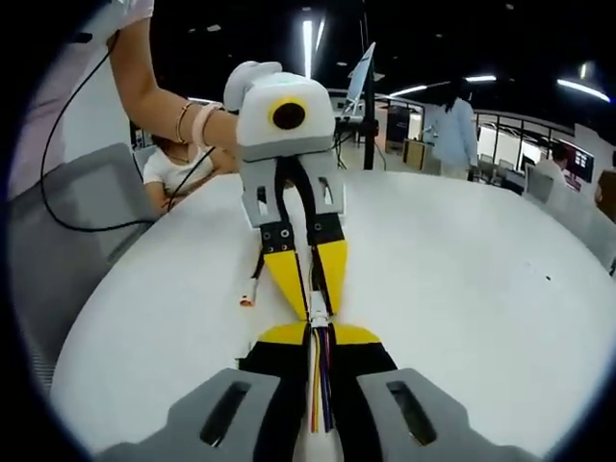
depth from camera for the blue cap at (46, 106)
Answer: I can't tell, because I don't see any blue cap.
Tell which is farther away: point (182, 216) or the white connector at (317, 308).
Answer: point (182, 216)
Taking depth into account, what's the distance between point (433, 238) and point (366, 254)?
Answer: about 10.6 cm
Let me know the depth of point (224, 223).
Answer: about 26.0 cm
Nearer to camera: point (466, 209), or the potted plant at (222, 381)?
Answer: I can't answer that: there isn't a potted plant in the photo.
